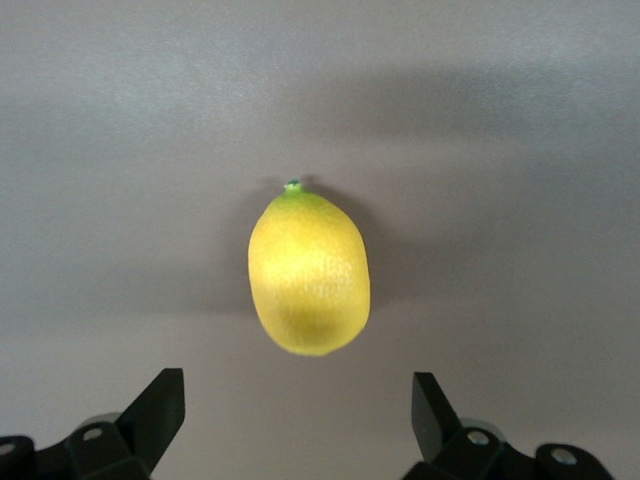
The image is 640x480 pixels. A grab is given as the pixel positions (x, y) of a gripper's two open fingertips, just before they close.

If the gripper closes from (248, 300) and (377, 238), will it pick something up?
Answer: Yes

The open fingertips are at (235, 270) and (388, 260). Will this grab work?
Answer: Yes

